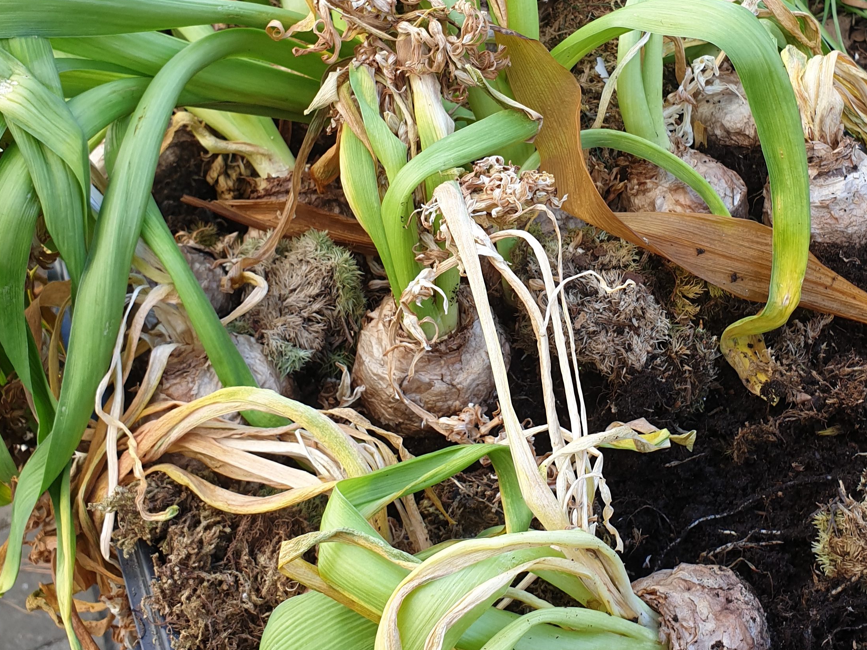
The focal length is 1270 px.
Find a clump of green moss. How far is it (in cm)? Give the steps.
Position in the image: (306, 302)
Opposite edges: (283, 376), (326, 236)
Span in the image = √((326 − 283)² + (376 − 236)²) = 146 px
Physical span ≈ 6.7 cm
Distance from the camera = focal length × physical span / span in the image = 1270 × 6.7 / 146 = 58.3 cm
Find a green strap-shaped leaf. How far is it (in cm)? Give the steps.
Position in the image: (122, 237)
Opposite edges: (48, 479), (211, 34)
Span in the image = √((211 − 48)² + (479 − 34)²) = 474 px
Physical span ≈ 19.0 cm
Distance from the camera = focal length × physical span / span in the image = 1270 × 19.0 / 474 = 50.9 cm
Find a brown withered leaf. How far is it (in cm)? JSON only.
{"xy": [667, 230], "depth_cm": 55.2}
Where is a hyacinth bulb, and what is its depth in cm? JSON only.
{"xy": [702, 642], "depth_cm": 47.3}
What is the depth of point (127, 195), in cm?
51.1
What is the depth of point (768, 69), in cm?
50.4
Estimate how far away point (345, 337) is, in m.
0.59
